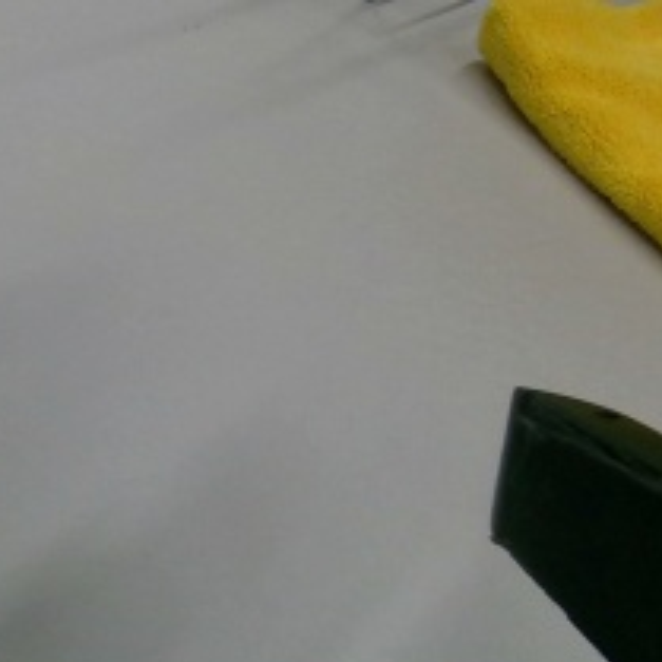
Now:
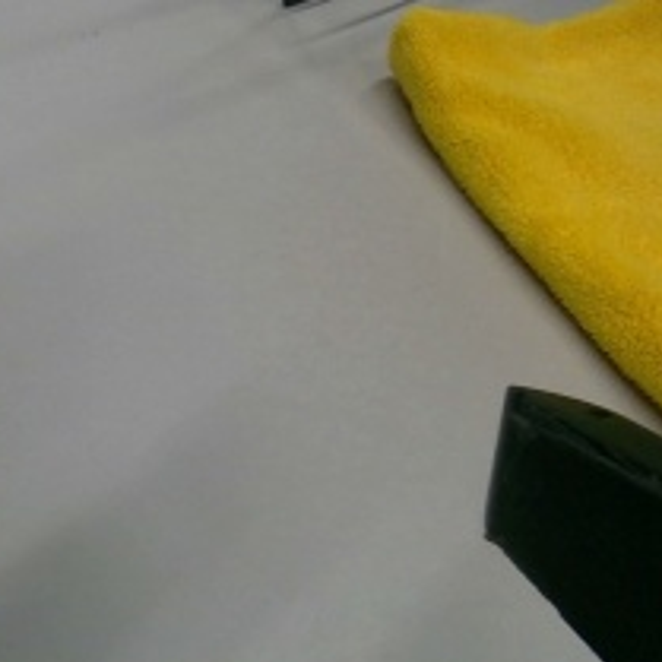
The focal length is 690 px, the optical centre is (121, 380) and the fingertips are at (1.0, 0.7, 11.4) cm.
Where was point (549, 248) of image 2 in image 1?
[660, 205]
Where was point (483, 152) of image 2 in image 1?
[584, 121]
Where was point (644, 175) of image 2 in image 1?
out of view
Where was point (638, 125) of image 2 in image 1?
out of view
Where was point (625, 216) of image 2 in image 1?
out of view
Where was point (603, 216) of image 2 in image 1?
out of view
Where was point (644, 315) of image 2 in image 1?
out of view
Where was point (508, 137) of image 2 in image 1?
[608, 106]
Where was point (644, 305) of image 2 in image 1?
out of view
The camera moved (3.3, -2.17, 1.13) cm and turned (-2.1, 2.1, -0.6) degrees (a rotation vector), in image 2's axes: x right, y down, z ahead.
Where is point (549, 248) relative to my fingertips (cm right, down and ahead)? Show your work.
Match in image 1: (660, 205)
Lens distortion: small
Corrected for the turn = (660, 205) rotated by (2.1, -2.1, 0.6) degrees = (627, 188)
Shift in x = 627 − 549 = 78 px
Pixels from centre = 627 − 121 = 506 px
Depth = (focal length × move right − pixels from centre × move ahead) / shift = (690 × 3.3 − 506 × 1.13) / 78 = (2277 − 571.78) / 78 = 1705.22 / 78 = 21.9 cm
Right of the camera = (x − centre x) × depth / focal length = (549 − 121) × 21.9 / 690 = 13.6 cm
Down from the camera = (y − centre y) × depth / focal length = (248 − 380) × 21.9 / 690 = -4.2 cm
Offset = (right, down, depth) − fingertips = (13.6, -4.2, 21.9) − (1.0, 0.7, 11.4) = (12.6, -4.9, 10.5) cm
If I closed now, would that point be between the fingertips? no
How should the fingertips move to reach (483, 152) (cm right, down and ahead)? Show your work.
Match in image 1: (584, 121)
Lens distortion: small
Corrected for the turn = (584, 121) rotated by (2.1, -2.1, 0.6) degrees = (557, 103)
Shift in x = 557 − 483 = 74 px
Pixels from centre = 557 − 121 = 436 px
Depth = (focal length × move right − pixels from centre × move ahead) / shift = (690 × 3.3 − 436 × 1.13) / 74 = (2277 − 492.68) / 74 = 1784.32 / 74 = 24.1 cm
Right of the camera = (x − centre x) × depth / focal length = (483 − 121) × 24.1 / 690 = 12.6 cm
Down from the camera = (y − centre y) × depth / focal length = (152 − 380) × 24.1 / 690 = -8.0 cm
Offset = (right, down, depth) − fingertips = (12.6, -8.0, 24.1) − (1.0, 0.7, 11.4) = (11.6, -8.7, 12.7) cm
If I closed now, would that point be between the fingertips? no
